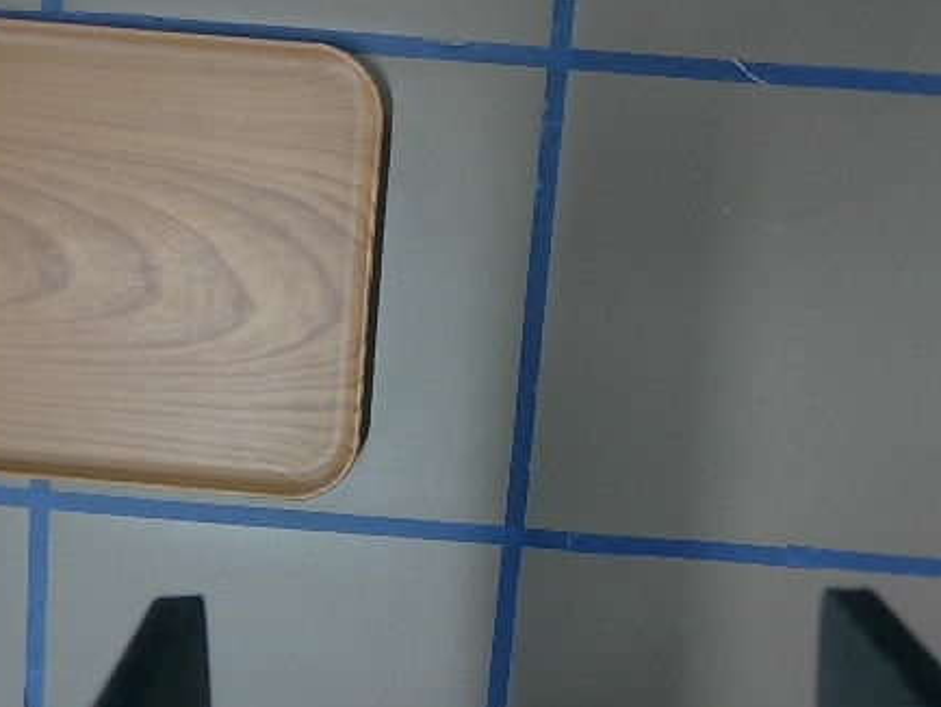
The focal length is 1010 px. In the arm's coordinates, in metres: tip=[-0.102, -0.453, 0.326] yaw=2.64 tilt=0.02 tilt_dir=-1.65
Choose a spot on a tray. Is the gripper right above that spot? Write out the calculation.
Tray: pixel (44, 248)
Going straight down, the gripper lands at: (466, 310)
Error right in the image ≈ -0.208 m
Error up in the image ≈ 0.036 m
Image right, in the arm's axes = (cos(yaw), sin(yaw)) = (cos(2.64), sin(2.64)) = (-0.877, 0.481)
Image up, in the arm's axes = (-sin(yaw), cos(yaw)) = (-0.481, -0.877)
Move = error right · image right + error up · image up = -0.208 · (-0.877, 0.481) + 0.036 · (-0.481, -0.877) = (0.165, -0.132) m
Target = tip + move = (-0.102, -0.453) + (0.165, -0.132) = (0.063, -0.585) m
Distance to move = √(0.165² + (-0.132)²) = 0.211 m
Lined up (within 0.02 m)? 0.211 ≥ 0.02, so no
